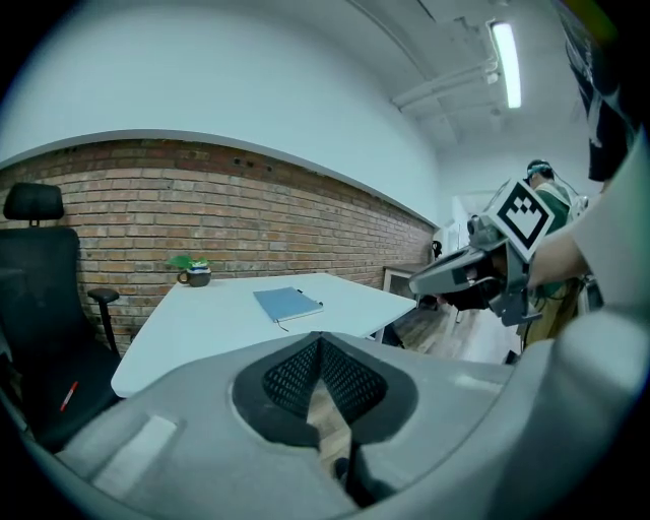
[request] How far does pixel (379, 272) lie from the point of view of this shot?
(A) 328 centimetres (B) 1434 centimetres (C) 686 centimetres (D) 157 centimetres
[reply] D
[request] Is pixel (414, 342) less than 90 centimetres out from the lens?
(A) No (B) Yes
[reply] A
[request] Could you estimate how far pixel (287, 246) is from the camera?
(A) 96 centimetres (B) 411 centimetres (C) 851 centimetres (D) 199 centimetres
[reply] A
[request] pixel (237, 222) vs pixel (368, 174), which is further away
(A) pixel (237, 222) (B) pixel (368, 174)
[reply] B
[request] Could you estimate how far pixel (395, 177) is from the camera?
(A) 297 centimetres (B) 65 centimetres (C) 139 centimetres (D) 635 centimetres
[reply] C
[request] What's the straight distance from pixel (395, 177) over to pixel (351, 236)?
(A) 83 centimetres (B) 46 centimetres (C) 26 centimetres
[reply] A
[request] What's the depth to pixel (351, 236)?
(A) 83 centimetres (B) 128 centimetres
[reply] B
